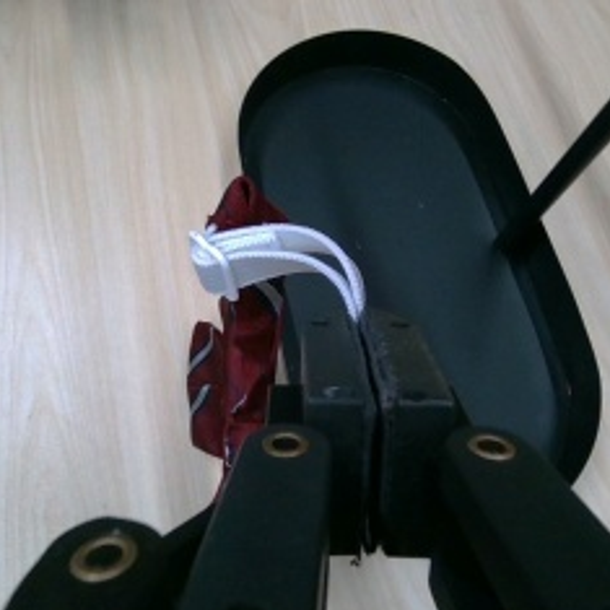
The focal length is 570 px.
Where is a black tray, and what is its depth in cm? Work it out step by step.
Pixel: (377, 154)
Edges: (289, 50), (598, 386)
Apparent span = √((598 - 289)² + (386 - 50)²) = 456 px
Actual span ≈ 26.4 cm
Depth = focal length · actual span / apparent span = 570 · 26.4 / 456 = 33.0 cm
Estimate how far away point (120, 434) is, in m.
0.287
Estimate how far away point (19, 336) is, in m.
0.301
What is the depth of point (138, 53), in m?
0.372
